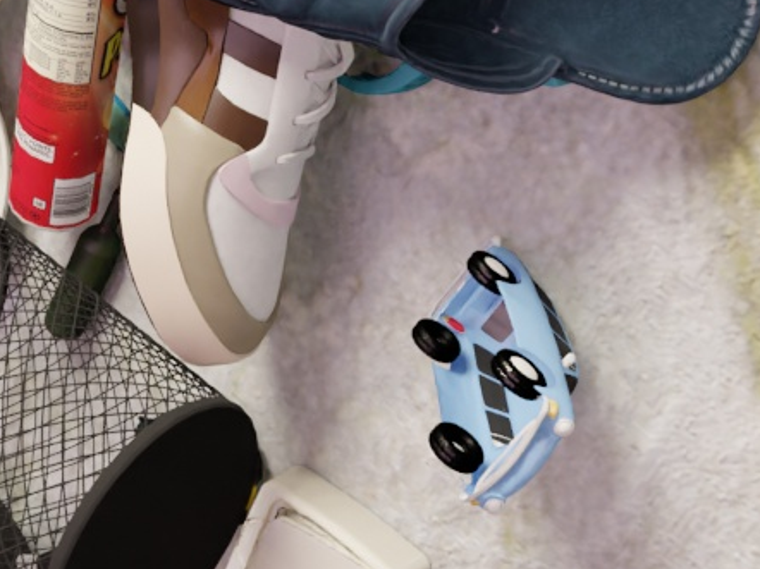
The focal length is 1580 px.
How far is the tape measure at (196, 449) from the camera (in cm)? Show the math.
Opposite edges: (142, 428), (248, 510)
Physical size ≈ 7.3 cm
Size in the image = √((248 - 142)² + (510 - 428)²) = 134 px
Distance = focal length × physical size / size in the image = 1580 × 7.3 / 134 = 86.1 cm
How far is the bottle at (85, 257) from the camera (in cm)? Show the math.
Opposite edges: (117, 192), (53, 337)
Physical size ≈ 8.9 cm
Size in the image = √((117 - 53)² + (337 - 192)²) = 158 px
Distance = focal length × physical size / size in the image = 1580 × 8.9 / 158 = 89.0 cm
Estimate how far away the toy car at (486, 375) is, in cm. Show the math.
Opposite edges: (495, 243), (495, 508)
Physical size ≈ 11.3 cm
Size in the image = 508 - 243 = 265 px
Distance = focal length × physical size / size in the image = 1580 × 11.3 / 265 = 67.4 cm
